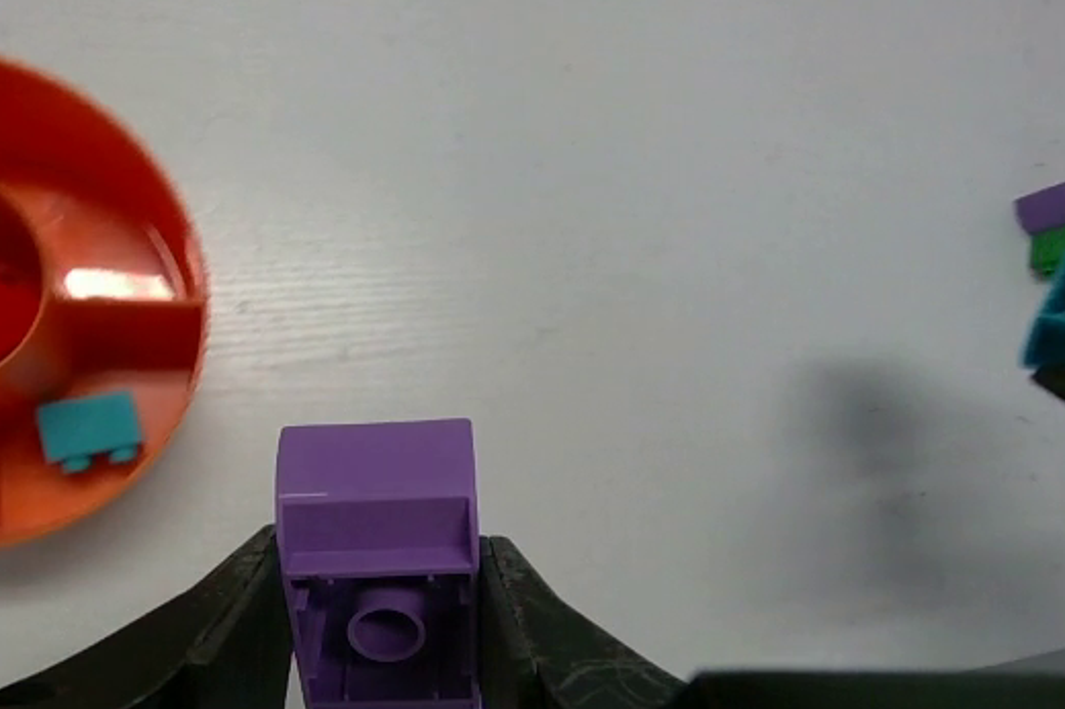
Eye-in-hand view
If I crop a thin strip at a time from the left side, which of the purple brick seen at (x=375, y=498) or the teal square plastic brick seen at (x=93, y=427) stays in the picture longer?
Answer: the purple brick
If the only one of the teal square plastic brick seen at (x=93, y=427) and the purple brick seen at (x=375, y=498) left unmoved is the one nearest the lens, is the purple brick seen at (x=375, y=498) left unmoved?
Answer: yes
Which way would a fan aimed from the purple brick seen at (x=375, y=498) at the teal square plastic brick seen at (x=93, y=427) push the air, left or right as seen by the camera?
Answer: left
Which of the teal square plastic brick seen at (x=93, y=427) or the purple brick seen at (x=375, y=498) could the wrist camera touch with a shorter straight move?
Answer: the purple brick
